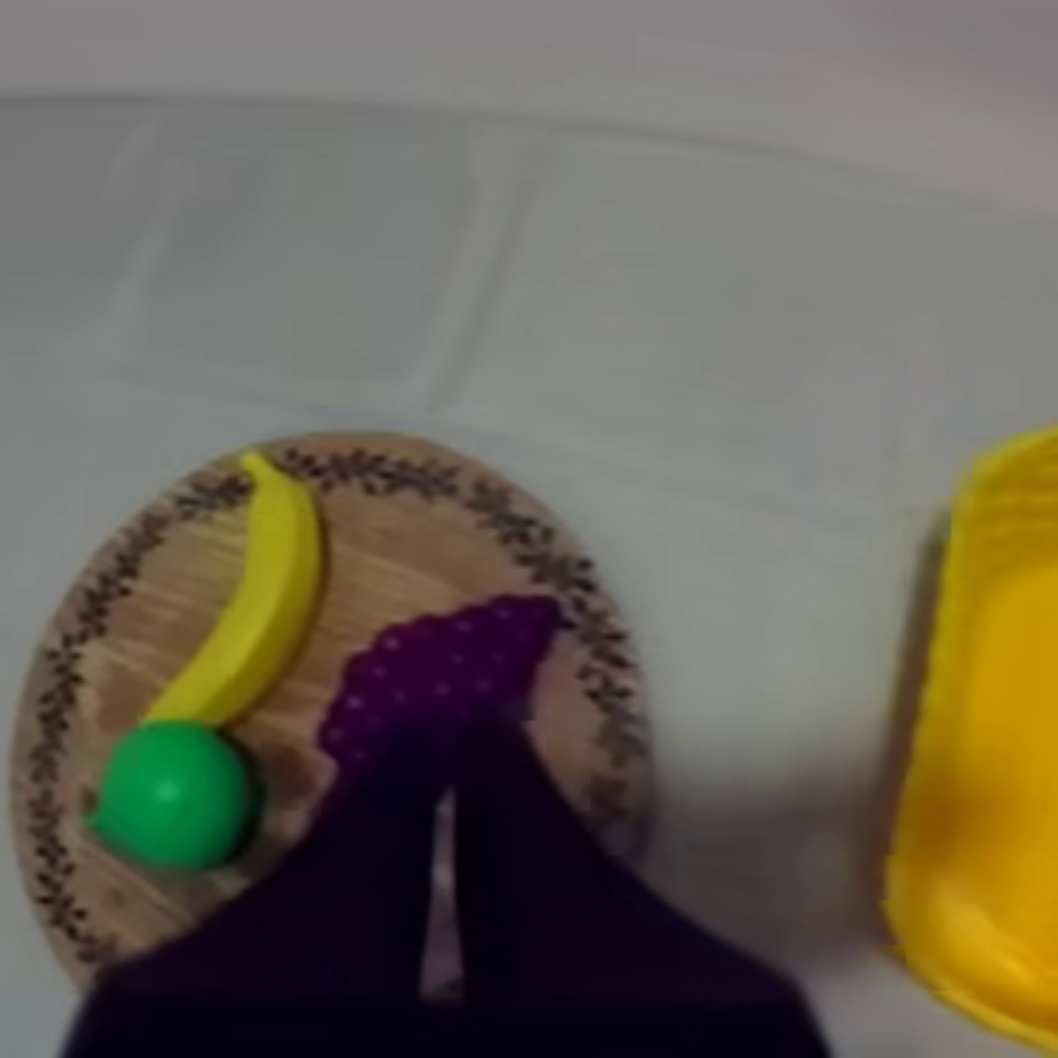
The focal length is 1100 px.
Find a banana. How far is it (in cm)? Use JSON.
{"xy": [254, 640], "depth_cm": 46.9}
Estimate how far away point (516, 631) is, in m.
0.45
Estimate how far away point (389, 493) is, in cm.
51.4
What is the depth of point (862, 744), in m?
0.43
